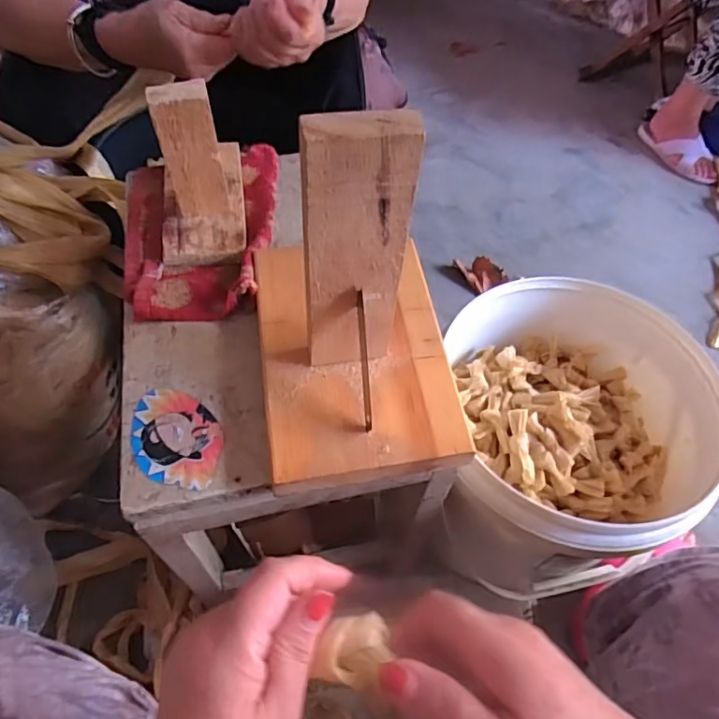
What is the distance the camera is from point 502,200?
1.171 metres

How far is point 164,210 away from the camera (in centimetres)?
49.5

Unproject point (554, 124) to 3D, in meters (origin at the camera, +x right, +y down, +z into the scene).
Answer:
(0.476, -0.574, 1.344)

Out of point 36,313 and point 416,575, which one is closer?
point 36,313

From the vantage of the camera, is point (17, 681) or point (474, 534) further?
point (474, 534)

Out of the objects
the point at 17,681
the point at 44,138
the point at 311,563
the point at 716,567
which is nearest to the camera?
the point at 311,563

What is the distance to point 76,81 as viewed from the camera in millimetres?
687

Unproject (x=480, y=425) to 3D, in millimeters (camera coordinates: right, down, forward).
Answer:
(130, 71, 591)

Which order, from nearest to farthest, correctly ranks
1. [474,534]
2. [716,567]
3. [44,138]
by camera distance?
1. [716,567]
2. [474,534]
3. [44,138]

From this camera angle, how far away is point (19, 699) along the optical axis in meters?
0.316

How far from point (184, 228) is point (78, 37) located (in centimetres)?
25.1

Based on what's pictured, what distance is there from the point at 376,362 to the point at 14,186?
19.00 inches

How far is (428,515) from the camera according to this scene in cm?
51.4

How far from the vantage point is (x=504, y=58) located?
1.502 meters

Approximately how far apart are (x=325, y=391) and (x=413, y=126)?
0.646ft

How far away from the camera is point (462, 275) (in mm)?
1057

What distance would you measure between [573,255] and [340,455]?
2.994ft

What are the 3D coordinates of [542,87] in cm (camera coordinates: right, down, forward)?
(47.2, -70.1, 142.1)

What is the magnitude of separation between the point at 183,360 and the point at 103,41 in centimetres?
34.9

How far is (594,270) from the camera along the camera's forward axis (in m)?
1.103

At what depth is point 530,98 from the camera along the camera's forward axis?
1.397m

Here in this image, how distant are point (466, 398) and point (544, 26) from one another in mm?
1470

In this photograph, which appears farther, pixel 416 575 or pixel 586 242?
pixel 586 242
